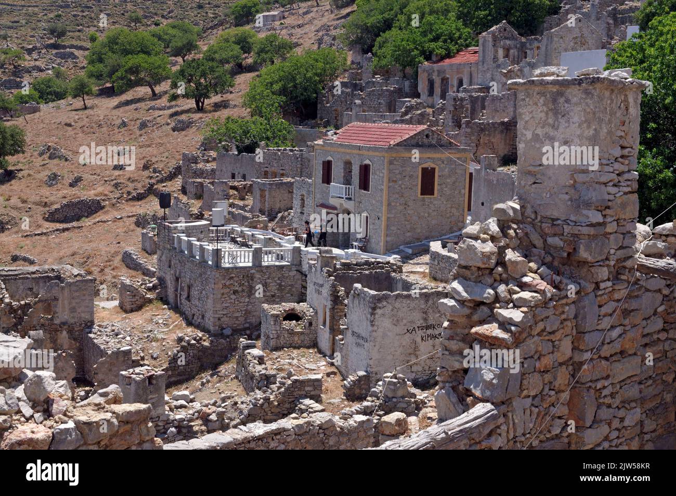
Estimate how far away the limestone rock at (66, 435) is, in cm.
649.2
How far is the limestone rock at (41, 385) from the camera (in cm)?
680.5
